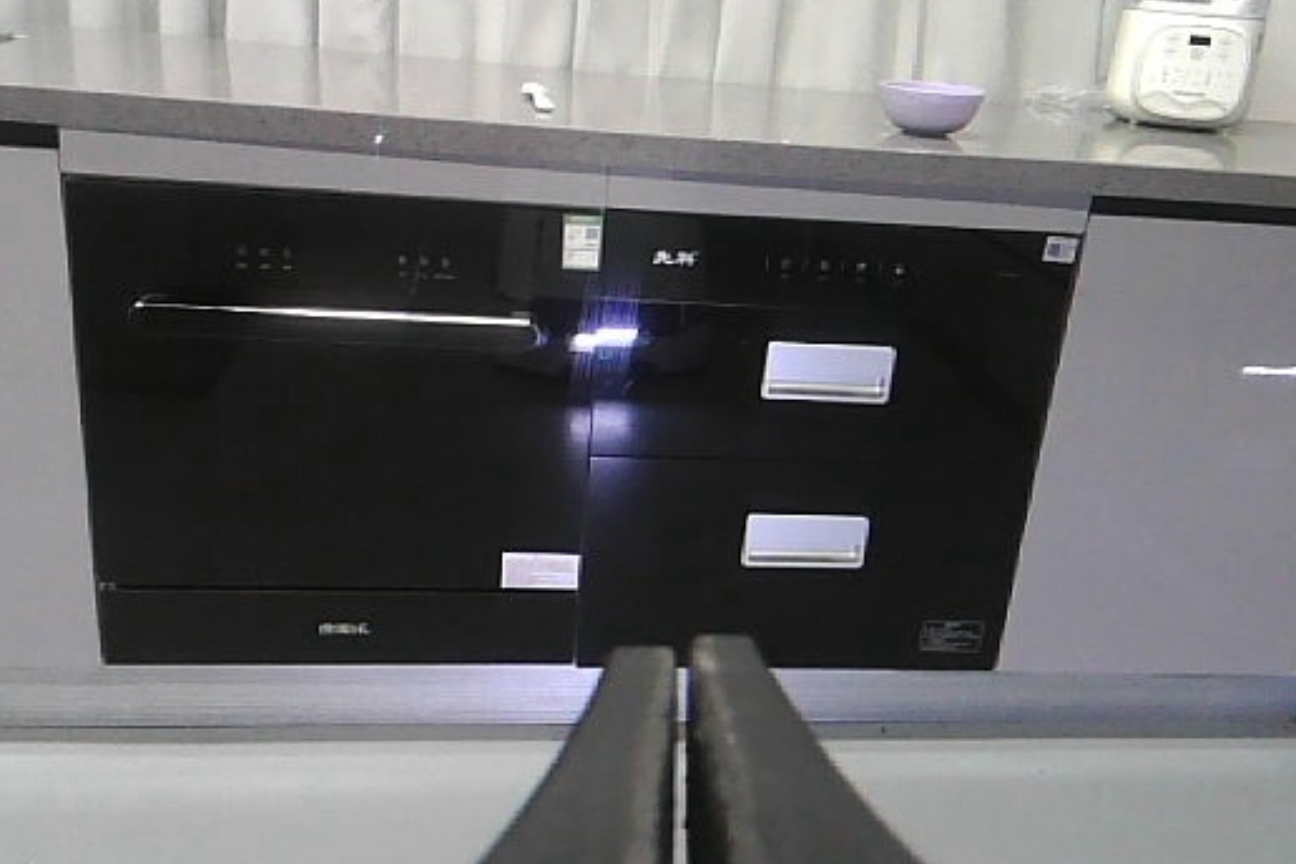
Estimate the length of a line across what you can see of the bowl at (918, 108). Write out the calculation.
Real size ≈ 11.1 cm
Edge pixels: (885, 108), (978, 108)
Size in the image = 978 − 885 = 93 px
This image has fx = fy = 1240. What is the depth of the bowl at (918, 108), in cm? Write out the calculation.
Distance = focal length × real size ÷ size in the image = 1240 × 11.1 ÷ 93 = 148.0 cm
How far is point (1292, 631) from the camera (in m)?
1.77
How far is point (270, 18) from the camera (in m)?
1.89
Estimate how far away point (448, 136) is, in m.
1.36
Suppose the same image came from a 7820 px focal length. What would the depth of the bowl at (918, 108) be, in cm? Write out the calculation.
Distance = focal length × real size ÷ size in the image = 7820 × 11.1 ÷ 93 = 933.4 cm
